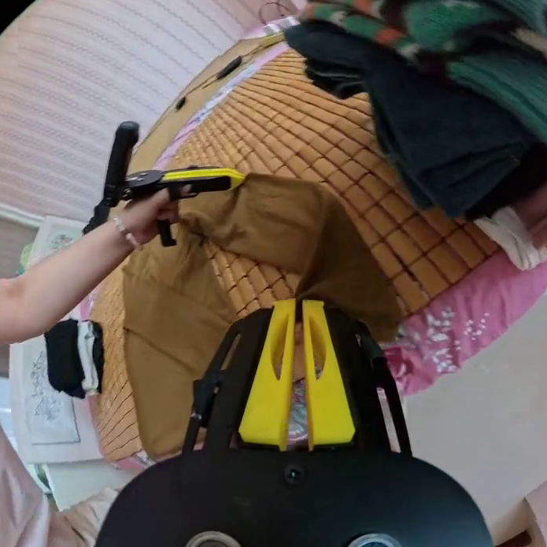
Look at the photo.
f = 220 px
depth of point (220, 323) relative to point (293, 269), how much more
1) 5 cm 2) 3 cm
-> 1
How far is point (423, 284) from me, looking through this camera?
1) 8 cm 2) 16 cm
-> 2
Camera distance of point (316, 190)?
1) 25 cm 2) 12 cm
-> 1
Which has more distance from the camera: point (168, 351) or point (264, 279)?
1) point (264, 279) 2) point (168, 351)
-> 2
Please report the distance between the lens and point (251, 351).
1) 8 cm 2) 4 cm 3) 16 cm
-> 1
